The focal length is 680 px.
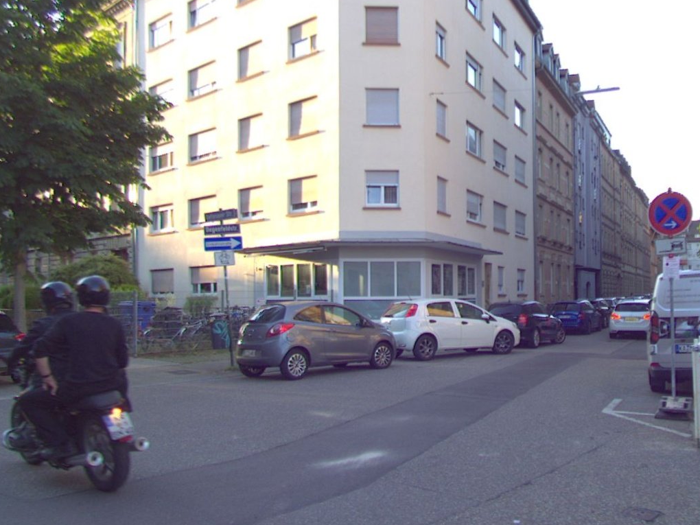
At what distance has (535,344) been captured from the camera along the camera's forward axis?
1973 cm

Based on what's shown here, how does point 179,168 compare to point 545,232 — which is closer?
point 179,168

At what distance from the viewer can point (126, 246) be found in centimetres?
3599

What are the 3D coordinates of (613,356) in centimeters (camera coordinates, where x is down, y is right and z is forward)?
(236, 678, 1685)

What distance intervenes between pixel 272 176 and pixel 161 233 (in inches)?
365

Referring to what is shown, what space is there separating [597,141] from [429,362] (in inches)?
1917

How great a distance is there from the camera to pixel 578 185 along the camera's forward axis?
163 feet

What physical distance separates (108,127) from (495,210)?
18.7m

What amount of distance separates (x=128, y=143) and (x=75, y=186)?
2392mm

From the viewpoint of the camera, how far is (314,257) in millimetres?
24685

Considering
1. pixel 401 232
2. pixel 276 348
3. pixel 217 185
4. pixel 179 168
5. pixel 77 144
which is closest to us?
pixel 276 348

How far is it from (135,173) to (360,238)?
31.3 feet

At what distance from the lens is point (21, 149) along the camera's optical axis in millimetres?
14904

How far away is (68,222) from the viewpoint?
17.0 meters

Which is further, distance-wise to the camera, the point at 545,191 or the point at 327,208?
the point at 545,191

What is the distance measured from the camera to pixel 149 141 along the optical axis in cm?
1827

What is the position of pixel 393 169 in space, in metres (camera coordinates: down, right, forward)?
(-3.11, 1.55, 23.70)

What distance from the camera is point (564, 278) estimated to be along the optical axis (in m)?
44.4

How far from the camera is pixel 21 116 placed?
15.6 meters

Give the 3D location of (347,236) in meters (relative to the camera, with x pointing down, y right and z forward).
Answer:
(-0.85, -0.01, 23.66)

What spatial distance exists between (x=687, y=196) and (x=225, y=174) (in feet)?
75.3

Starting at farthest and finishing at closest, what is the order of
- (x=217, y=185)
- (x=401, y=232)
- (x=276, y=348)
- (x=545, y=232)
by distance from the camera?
(x=545, y=232)
(x=217, y=185)
(x=401, y=232)
(x=276, y=348)
